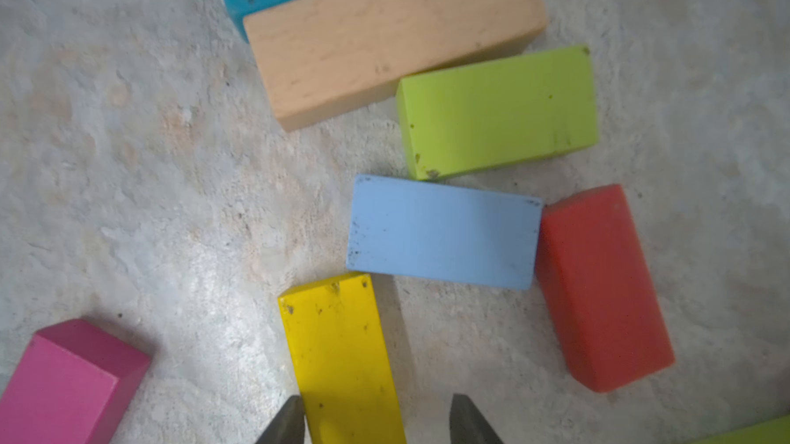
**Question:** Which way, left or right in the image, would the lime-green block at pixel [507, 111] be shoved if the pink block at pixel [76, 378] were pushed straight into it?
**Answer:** right

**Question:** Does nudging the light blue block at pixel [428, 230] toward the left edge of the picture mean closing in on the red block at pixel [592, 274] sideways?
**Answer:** no

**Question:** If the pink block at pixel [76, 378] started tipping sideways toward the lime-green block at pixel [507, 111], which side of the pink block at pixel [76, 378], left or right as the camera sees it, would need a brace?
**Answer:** right

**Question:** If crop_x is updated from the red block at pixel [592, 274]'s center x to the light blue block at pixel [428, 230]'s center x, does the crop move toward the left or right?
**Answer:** left

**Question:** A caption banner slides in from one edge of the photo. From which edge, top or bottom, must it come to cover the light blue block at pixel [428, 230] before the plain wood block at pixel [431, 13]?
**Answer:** bottom

